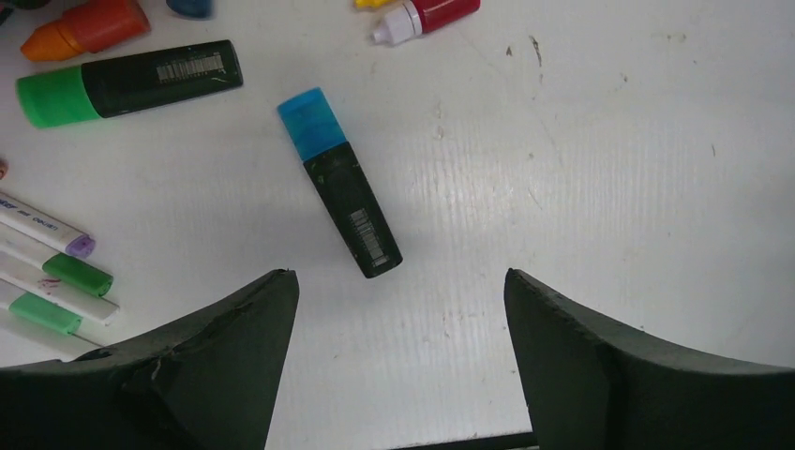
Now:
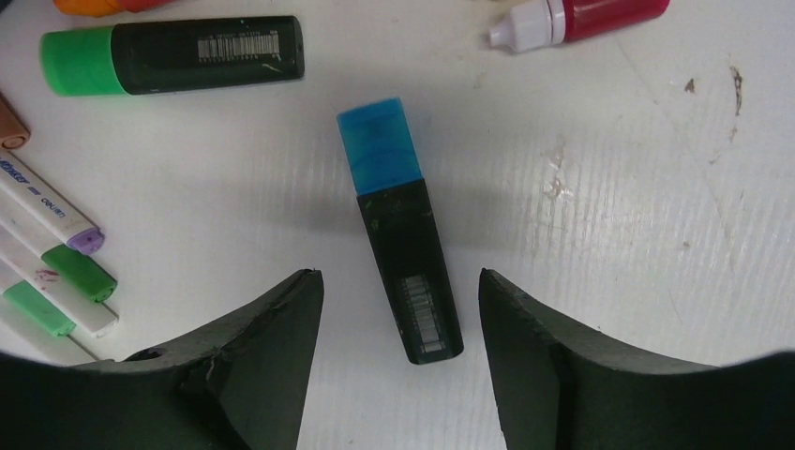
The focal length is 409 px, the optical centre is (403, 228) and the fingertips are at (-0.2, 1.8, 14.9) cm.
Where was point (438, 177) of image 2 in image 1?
[358, 141]
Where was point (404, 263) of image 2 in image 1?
[347, 203]
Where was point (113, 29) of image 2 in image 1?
[82, 67]
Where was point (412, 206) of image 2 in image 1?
[345, 161]
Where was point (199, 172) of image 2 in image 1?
[171, 173]
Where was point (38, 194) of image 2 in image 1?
[29, 215]
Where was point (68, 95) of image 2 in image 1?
[48, 126]
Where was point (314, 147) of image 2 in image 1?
[262, 138]
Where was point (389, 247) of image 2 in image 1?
[334, 194]
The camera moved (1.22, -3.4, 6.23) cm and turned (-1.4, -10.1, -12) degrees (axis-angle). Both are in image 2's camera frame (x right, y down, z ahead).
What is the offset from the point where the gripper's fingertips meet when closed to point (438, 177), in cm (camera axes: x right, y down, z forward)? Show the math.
Match in image 1: (358, 141)
Lens distortion: small
Corrected for the turn = (358, 141) rotated by (1.4, 10.1, 12) degrees = (450, 131)
Shift in y = 131 - 177 = -46 px
Pixels from centre = 131 - 228 = -97 px
Depth = (focal length * move down - pixels from centre * move ahead) / shift = (409 * (-3.4) - (-97) * 6.23) / (-46) = (-1390.6 - (-604.31)) / (-46) = -786.29 / (-46) = 17.1 cm
Right of the camera = (x - centre x) * depth / focal length = (438 - 403) * 17.1 / 409 = 1.5 cm
Down from the camera = (y - centre y) * depth / focal length = (177 - 228) * 17.1 / 409 = -2.1 cm
Offset = (right, down, depth) - fingertips = (1.5, -2.1, 17.1) - (-0.2, 1.8, 14.9) = (1.7, -3.9, 2.2) cm
Between the fingers? no
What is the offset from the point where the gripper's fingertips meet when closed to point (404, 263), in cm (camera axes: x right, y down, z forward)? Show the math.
Match in image 1: (347, 203)
Lens distortion: small
Corrected for the turn = (347, 203) rotated by (1.4, 10.1, 12) degrees = (426, 190)
Shift in y = 190 - 263 = -73 px
Pixels from centre = 190 - 228 = -38 px
Depth = (focal length * move down - pixels from centre * move ahead) / shift = (409 * (-3.4) - (-38) * 6.23) / (-73) = (-1390.6 - (-236.74)) / (-73) = -1153.86 / (-73) = 15.8 cm
Right of the camera = (x - centre x) * depth / focal length = (404 - 403) * 15.8 / 409 = 0.0 cm
Down from the camera = (y - centre y) * depth / focal length = (263 - 228) * 15.8 / 409 = 1.4 cm
Offset = (right, down, depth) - fingertips = (0.0, 1.4, 15.8) - (-0.2, 1.8, 14.9) = (0.2, -0.4, 0.9) cm
Between the fingers? maybe
